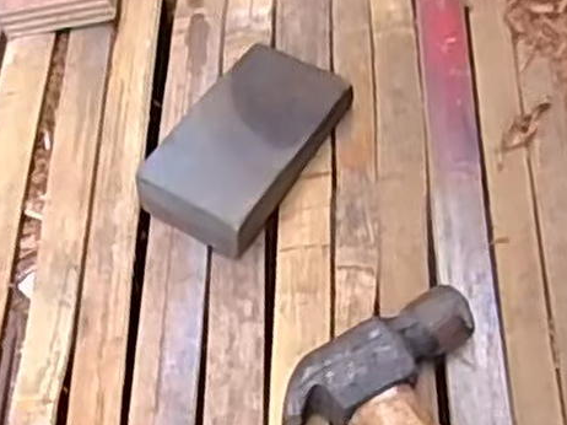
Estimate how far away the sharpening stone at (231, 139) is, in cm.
39.6
